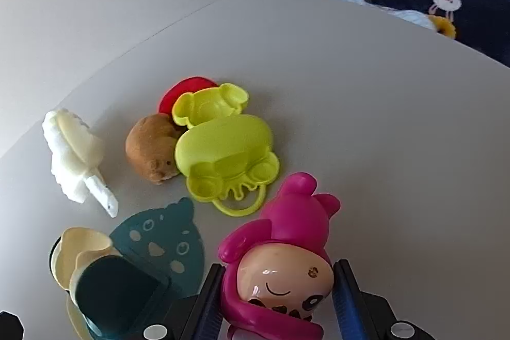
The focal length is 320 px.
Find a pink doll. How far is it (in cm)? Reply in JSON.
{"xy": [281, 258], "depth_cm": 9.8}
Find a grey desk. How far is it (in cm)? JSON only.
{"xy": [435, 165], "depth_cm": 16.2}
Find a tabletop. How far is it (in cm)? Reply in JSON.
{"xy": [435, 206], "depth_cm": 14.9}
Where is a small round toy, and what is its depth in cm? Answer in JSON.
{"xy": [148, 150], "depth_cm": 17.7}
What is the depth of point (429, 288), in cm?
12.8
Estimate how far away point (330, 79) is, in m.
0.219
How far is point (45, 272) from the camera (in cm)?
17.5
